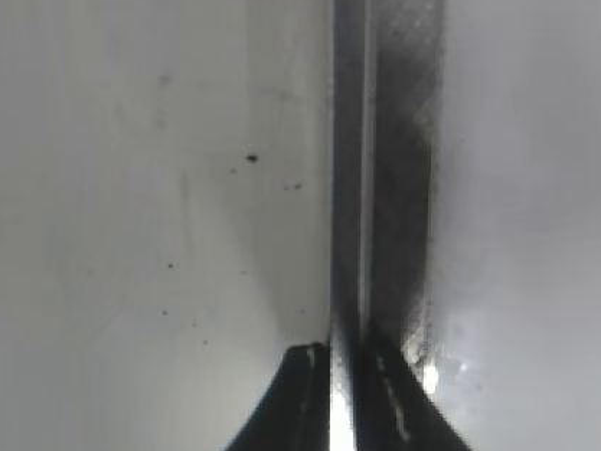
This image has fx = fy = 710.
**Tell me the distance from the viewpoint to point (91, 91). Measure in centimetres. Leave out the unit.**
10.1

**How far away does point (430, 0) sit from the point where this was shot in centimetres? Leave out the unit.**
9.4

**Range to point (156, 342) in centimetres? Leave out the unit.**
11.8

**i need the depth for point (369, 72)
Measure in centimetres. Leave out the unit.**
9.7

**How far off is point (474, 349) from whoever took this picture in centimetres? Leave out the unit.**
11.2

